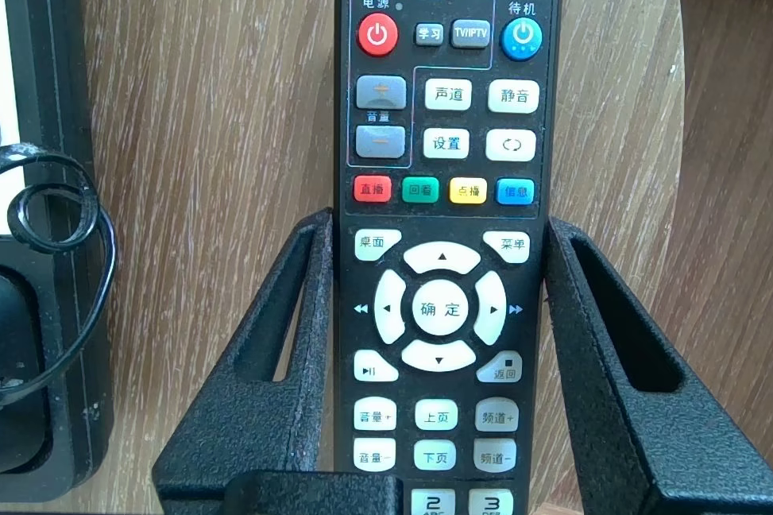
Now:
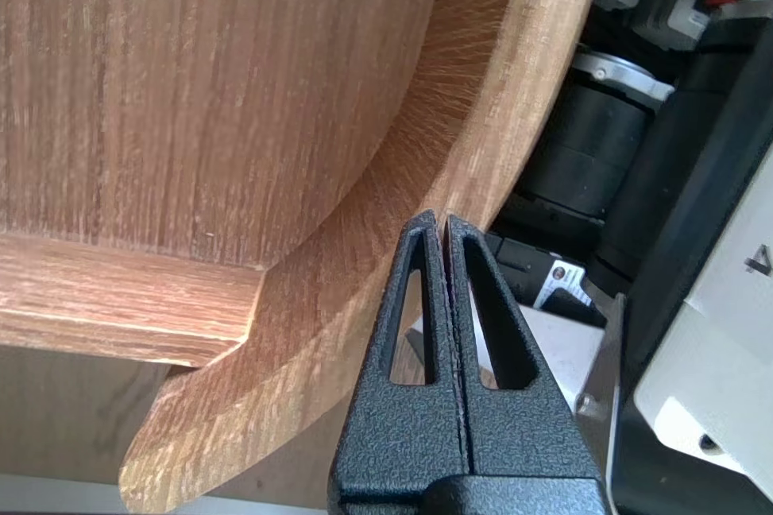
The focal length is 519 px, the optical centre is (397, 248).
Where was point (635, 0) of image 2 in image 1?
out of view
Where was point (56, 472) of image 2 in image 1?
out of view
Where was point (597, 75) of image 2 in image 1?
out of view
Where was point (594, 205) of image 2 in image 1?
out of view
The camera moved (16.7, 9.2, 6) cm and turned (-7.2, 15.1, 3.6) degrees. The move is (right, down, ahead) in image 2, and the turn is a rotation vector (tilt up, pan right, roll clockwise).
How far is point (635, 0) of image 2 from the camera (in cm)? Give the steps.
Same point in image 1: out of view, so can't triangulate
Depth by eye ≈ 48.6 cm
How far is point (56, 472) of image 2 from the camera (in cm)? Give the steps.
Same point in image 1: out of view, so can't triangulate
Depth by eye ≈ 77.6 cm
